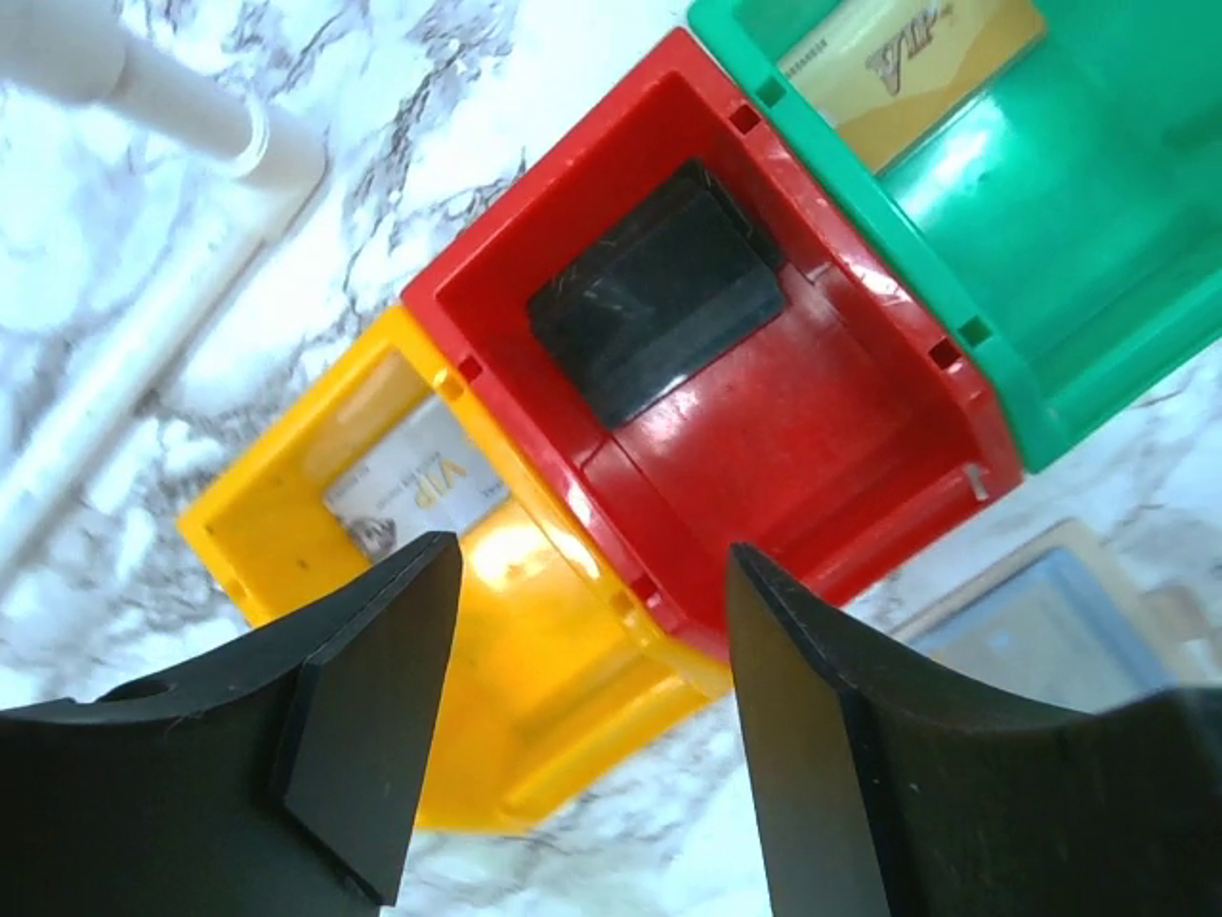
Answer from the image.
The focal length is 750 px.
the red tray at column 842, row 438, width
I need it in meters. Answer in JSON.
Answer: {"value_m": 0.116}
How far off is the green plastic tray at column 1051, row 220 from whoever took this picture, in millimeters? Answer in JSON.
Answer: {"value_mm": 267}
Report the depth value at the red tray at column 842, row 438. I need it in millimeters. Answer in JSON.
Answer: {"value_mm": 291}
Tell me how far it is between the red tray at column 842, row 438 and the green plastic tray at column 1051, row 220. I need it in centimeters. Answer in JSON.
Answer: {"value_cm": 10.6}
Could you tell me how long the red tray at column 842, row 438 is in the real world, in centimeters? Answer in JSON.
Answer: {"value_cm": 17.8}
